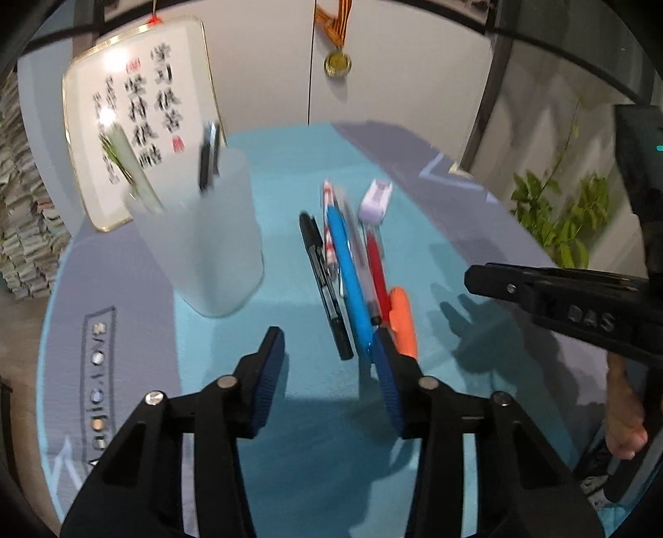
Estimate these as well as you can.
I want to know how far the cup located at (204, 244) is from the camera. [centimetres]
About 11.7 cm.
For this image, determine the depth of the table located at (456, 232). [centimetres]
It's 24.4 cm away.
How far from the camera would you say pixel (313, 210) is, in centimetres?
I'd say 24.5 cm.
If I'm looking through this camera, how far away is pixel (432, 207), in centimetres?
The camera is 26.8 cm from pixel (432, 207).
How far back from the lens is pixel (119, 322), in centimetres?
I'd say 14.8 cm.
